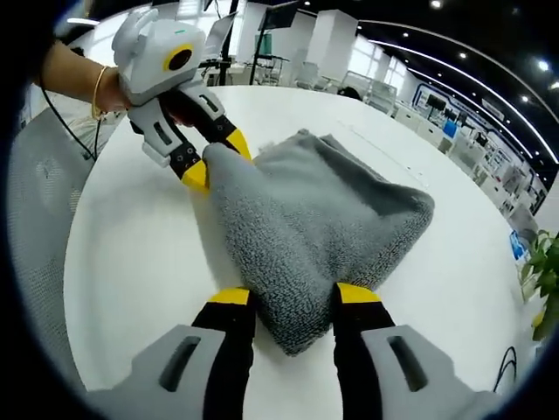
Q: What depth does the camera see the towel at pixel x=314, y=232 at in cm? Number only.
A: 13.1
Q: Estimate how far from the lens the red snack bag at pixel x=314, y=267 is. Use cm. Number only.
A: No red snack bag in this image.
